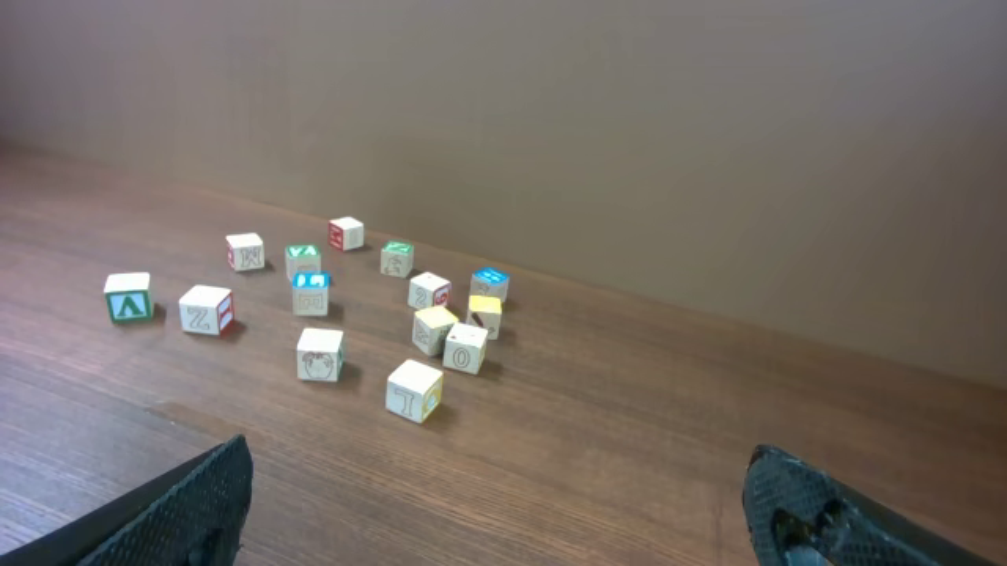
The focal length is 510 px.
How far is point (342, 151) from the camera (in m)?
0.658
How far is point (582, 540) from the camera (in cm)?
29.8
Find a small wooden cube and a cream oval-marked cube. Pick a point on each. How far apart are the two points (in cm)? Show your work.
Small wooden cube: pixel (320, 345), depth: about 38.5 cm
Cream oval-marked cube: pixel (411, 398), depth: about 35.9 cm
Difference across the image: about 8.1 cm
Depth difference = 38.5 - 35.9 = 2.6 cm
Total distance = sqrt(difference across the image^2 + depth difference^2) = sqrt(8.1^2 + 2.6^2) = 8.5 cm
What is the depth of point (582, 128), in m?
0.565
